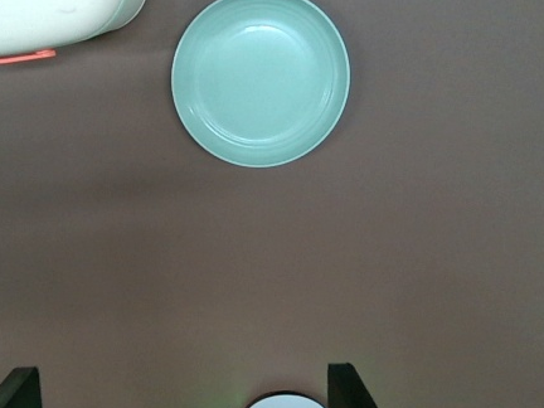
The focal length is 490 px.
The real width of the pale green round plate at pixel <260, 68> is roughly 7.8 inches.
